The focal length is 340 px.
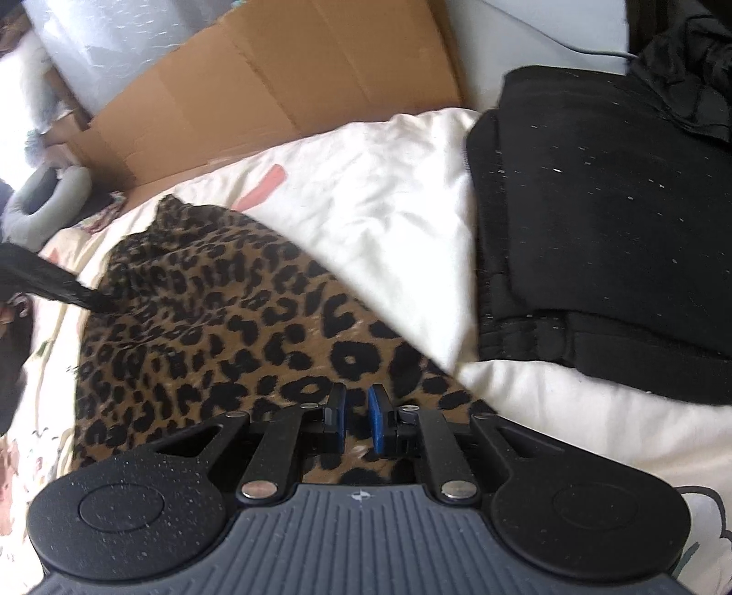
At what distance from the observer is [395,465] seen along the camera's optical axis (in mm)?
151

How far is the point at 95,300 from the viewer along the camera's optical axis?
27.9cm

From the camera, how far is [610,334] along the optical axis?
0.14m

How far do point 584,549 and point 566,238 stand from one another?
0.17 meters

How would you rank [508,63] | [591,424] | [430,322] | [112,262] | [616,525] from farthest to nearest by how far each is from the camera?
[112,262] > [508,63] > [430,322] > [591,424] > [616,525]

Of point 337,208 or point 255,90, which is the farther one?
point 255,90

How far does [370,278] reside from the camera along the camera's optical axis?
0.23 meters

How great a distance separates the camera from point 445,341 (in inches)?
7.34

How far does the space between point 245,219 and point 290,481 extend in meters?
0.29

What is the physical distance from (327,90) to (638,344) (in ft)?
1.37

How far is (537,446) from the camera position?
0.238ft

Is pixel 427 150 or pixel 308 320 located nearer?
pixel 308 320

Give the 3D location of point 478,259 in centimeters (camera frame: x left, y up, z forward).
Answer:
(-7.5, 3.2, 21.1)

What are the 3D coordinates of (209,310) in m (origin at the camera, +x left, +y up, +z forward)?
(0.127, -0.001, 0.262)

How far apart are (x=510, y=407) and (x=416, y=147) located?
25.1cm

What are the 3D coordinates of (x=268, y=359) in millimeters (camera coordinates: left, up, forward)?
(61, -32, 212)

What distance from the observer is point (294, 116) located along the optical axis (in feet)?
1.35

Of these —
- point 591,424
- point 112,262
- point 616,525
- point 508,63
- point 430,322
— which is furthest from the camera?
point 112,262

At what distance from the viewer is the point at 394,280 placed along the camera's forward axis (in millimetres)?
227

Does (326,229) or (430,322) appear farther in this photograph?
(326,229)

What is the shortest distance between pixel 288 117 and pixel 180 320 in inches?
12.65

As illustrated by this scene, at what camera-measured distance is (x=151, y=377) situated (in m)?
0.24

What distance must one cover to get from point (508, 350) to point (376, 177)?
19.9 cm
